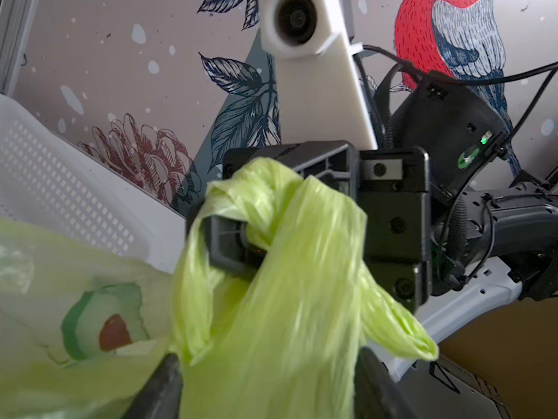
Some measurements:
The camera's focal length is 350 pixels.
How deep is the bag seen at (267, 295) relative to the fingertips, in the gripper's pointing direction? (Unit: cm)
0.9
